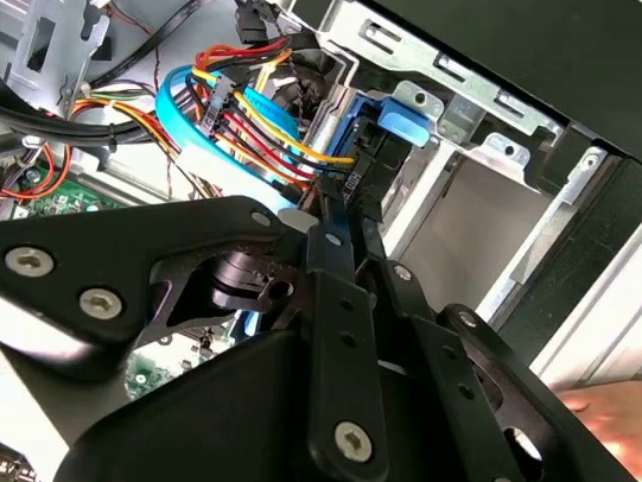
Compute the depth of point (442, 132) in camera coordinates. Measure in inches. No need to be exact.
Roughly 6 in from the viewpoint.
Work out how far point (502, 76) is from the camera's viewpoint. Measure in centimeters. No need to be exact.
Roughly 14 cm from the viewpoint.
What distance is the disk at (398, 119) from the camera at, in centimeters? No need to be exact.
15 cm or so.
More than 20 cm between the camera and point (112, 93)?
yes
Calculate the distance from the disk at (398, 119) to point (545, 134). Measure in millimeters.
I'd say 49 mm.
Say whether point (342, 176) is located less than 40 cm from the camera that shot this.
yes
